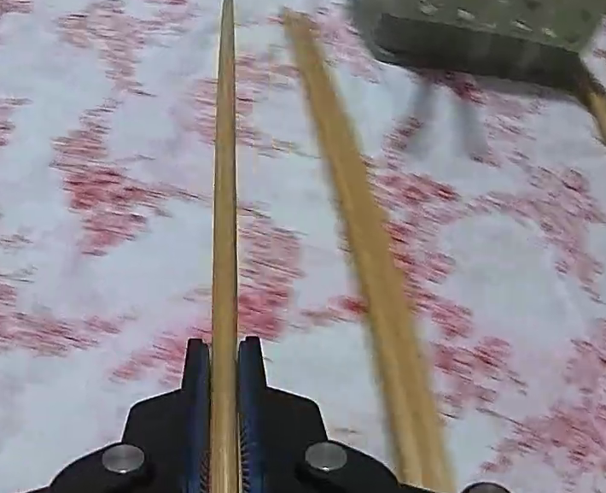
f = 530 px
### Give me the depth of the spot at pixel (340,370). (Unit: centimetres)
14.1 centimetres

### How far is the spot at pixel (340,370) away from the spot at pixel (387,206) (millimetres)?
64 millimetres

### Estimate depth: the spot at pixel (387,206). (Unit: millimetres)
180 millimetres

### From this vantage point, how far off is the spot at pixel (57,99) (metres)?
0.178 metres

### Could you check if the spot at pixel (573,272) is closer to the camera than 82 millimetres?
No

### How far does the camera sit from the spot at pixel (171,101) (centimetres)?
19.0 centimetres

